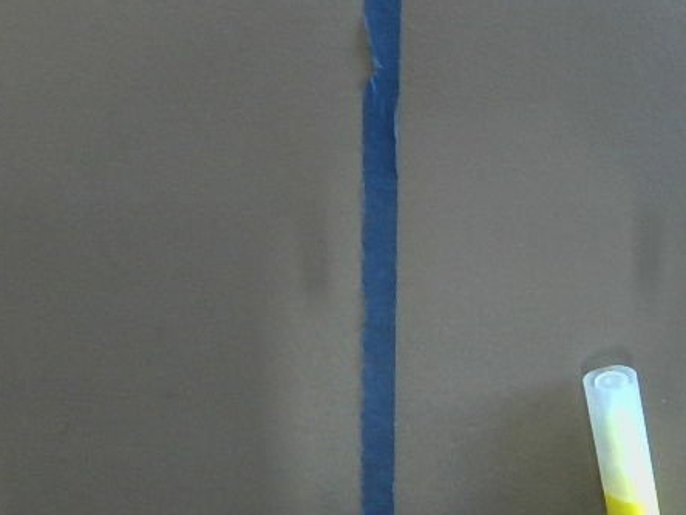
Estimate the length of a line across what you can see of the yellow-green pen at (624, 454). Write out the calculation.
Real size ≈ 1.5 cm
Edge pixels: (599, 459), (647, 450)
Size in the image = √((647 - 599)² + (459 - 450)²) = 49 px
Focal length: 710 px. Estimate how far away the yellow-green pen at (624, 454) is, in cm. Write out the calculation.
Depth = focal length · real size / size in the image = 710 · 1.5 / 49 = 21.7 cm
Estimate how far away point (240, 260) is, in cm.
20.4
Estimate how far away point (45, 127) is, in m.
0.195
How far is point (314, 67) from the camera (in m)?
0.195
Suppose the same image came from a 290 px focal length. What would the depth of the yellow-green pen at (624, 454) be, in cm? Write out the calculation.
Depth = focal length · real size / size in the image = 290 · 1.5 / 49 = 8.9 cm
